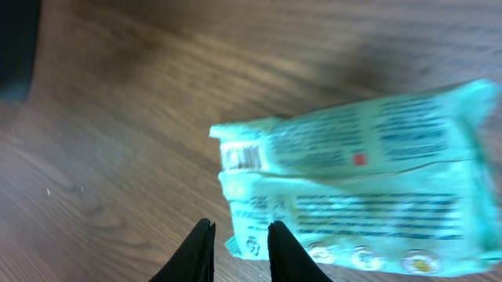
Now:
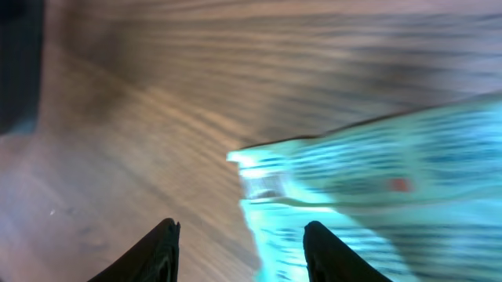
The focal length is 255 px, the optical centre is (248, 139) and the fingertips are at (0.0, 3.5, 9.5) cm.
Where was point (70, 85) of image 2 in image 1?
[81, 41]
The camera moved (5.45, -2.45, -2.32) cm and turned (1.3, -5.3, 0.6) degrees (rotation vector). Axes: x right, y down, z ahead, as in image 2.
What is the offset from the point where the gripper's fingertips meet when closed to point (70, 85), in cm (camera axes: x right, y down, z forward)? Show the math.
In image 1: (81, 41)
Lens distortion: small
With the camera's turn undone = (81, 41) rotated by (-1.3, 5.3, -0.6) degrees = (113, 54)
Disparity in x = 113 - 70 = 43 px
Pixels from centre = 113 - 248 = -135 px
Depth = (focal length * move right - pixels from centre * move ahead) / disparity = (255 * 5.45 - (-135) * (-2.32)) / 43 = (1389.75 - 313.2) / 43 = 1076.55 / 43 = 25.0 cm
Right of the camera: about -17.6 cm
Down from the camera: about -5.4 cm
From the fingertips = (right, down, depth) - fingertips = (-17.6, -5.4, 25.0) - (0.0, 3.5, 9.5) = (-17.6, -8.9, 15.5) cm
Between the fingers? no
